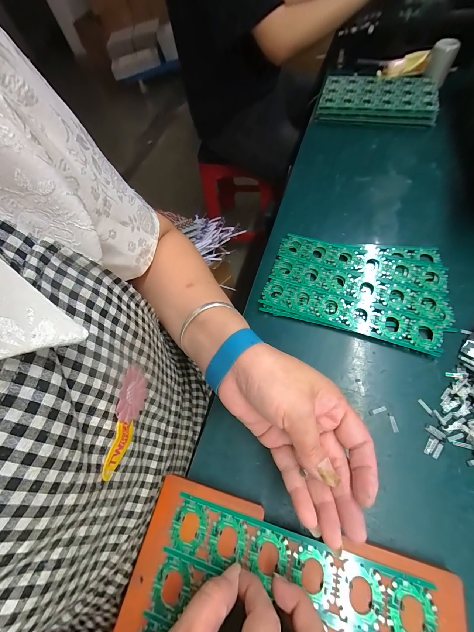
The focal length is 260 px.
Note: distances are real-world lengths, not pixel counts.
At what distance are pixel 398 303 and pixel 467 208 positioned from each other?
22.4 centimetres

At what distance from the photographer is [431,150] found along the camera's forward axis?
1.514ft

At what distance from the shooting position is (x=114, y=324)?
0.18m

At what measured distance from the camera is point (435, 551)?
0.21 meters

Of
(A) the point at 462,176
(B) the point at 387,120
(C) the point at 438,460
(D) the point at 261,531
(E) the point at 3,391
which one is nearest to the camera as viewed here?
(E) the point at 3,391

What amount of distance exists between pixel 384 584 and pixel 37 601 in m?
0.23

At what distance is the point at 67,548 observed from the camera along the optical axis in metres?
0.15

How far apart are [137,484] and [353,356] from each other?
0.24 meters

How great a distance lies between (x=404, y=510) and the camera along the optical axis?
0.22 m

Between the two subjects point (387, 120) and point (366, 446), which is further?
point (387, 120)

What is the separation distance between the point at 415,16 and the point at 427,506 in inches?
37.10

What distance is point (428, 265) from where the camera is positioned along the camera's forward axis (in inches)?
12.86

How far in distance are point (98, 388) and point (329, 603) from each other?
0.741ft

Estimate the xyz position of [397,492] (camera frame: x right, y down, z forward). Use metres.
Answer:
(0.142, 0.156, 0.230)

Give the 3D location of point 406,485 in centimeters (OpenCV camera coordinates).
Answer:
(15.1, 15.1, 23.2)

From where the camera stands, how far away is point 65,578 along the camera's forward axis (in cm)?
15.0

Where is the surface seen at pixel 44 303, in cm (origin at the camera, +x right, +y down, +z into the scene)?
(-9.3, -0.6, 12.5)

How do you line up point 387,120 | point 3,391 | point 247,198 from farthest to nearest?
point 247,198 > point 387,120 > point 3,391

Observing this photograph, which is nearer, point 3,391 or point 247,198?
point 3,391

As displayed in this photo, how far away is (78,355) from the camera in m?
0.15

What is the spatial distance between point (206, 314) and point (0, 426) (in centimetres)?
15.4

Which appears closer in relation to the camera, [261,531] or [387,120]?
[261,531]

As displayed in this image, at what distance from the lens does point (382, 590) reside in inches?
7.44
